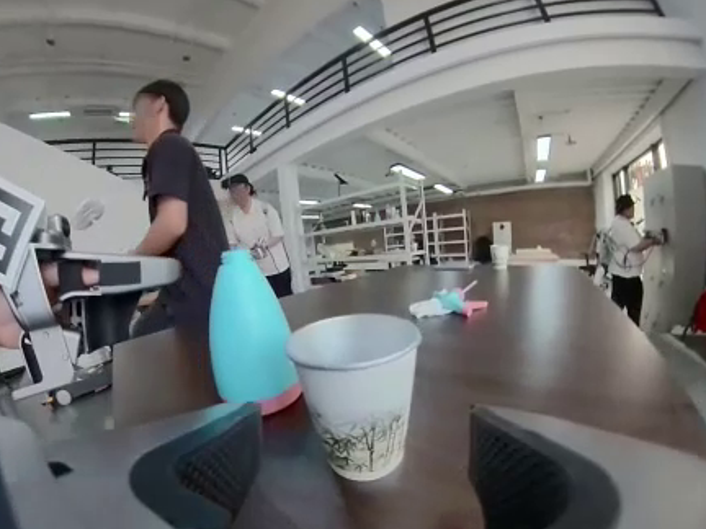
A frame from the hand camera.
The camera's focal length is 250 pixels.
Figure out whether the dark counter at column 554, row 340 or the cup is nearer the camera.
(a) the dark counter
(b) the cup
(b) the cup

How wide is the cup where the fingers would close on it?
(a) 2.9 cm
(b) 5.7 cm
(b) 5.7 cm

